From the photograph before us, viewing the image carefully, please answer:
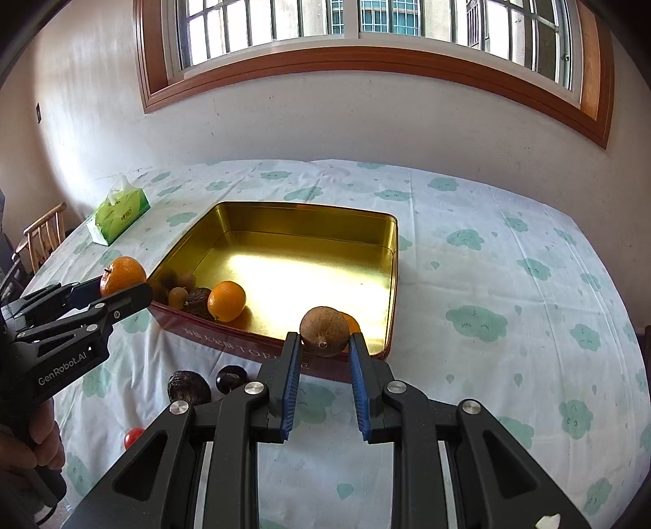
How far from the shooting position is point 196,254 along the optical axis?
287 mm

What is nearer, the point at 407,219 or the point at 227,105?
the point at 407,219

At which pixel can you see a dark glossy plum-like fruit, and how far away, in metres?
(230, 377), 0.173 metres

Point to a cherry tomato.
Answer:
[133,436]

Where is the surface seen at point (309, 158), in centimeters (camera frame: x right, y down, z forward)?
(-4.2, -32.8, 64.4)

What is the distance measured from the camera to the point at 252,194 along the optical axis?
16.77 inches

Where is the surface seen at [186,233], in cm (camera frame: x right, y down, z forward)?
(-16.3, -5.1, 26.1)

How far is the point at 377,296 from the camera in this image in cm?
25.1

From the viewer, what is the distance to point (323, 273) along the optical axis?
27.7 cm

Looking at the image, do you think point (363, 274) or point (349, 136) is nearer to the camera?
point (363, 274)

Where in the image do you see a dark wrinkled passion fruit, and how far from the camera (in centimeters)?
(187, 385), 16.0 centimeters

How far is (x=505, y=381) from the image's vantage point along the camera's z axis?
0.559 feet

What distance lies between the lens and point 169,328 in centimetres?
21.5

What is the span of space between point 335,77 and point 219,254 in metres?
0.512

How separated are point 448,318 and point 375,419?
0.192m

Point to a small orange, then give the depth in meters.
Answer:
[226,301], 0.216 meters

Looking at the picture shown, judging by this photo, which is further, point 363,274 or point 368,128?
point 368,128

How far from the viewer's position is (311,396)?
181 millimetres

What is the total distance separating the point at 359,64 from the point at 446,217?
42.3cm

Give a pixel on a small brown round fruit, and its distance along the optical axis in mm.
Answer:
[324, 331], 113 mm

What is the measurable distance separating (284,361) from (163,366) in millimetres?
182

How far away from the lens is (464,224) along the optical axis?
34.1 centimetres
